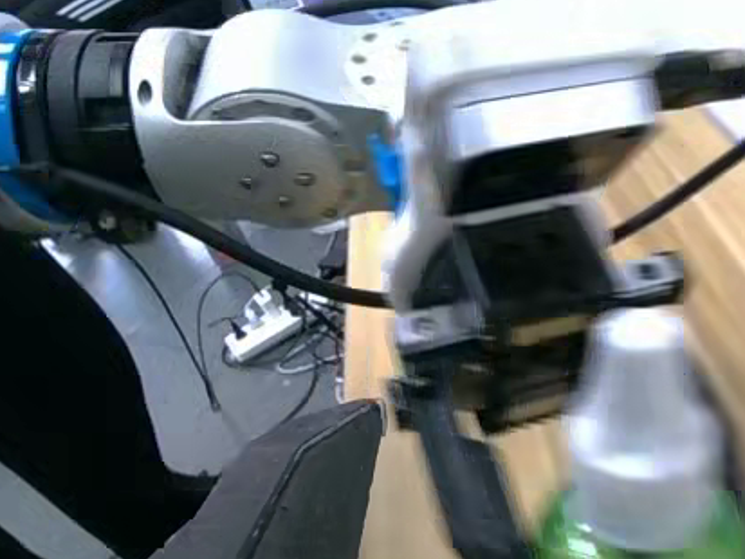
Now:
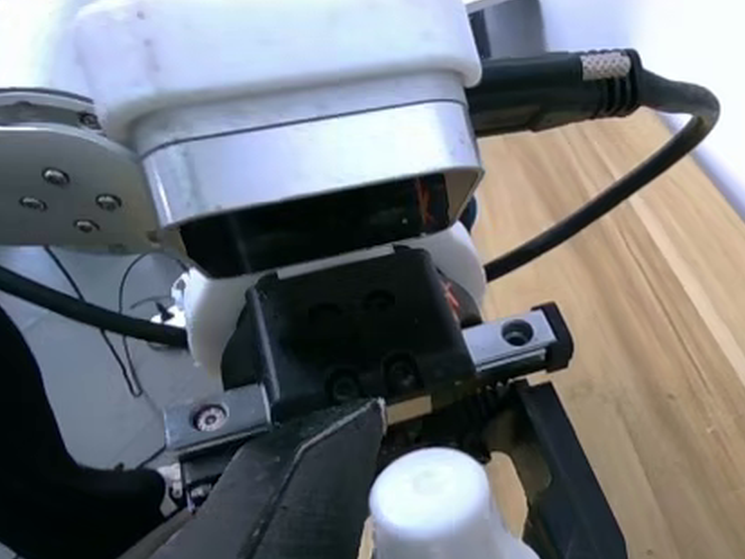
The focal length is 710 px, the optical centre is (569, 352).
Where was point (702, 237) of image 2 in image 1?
out of view
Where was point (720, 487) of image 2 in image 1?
out of view
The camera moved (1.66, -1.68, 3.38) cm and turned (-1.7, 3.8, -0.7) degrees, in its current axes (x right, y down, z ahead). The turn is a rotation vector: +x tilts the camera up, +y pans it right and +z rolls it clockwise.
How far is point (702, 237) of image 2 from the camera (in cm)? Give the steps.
In image 1: out of view, so can't triangulate
Depth by eye ≈ 38.6 cm
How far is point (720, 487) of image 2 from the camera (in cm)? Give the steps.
In image 1: out of view, so can't triangulate
Depth by eye ≈ 27.2 cm
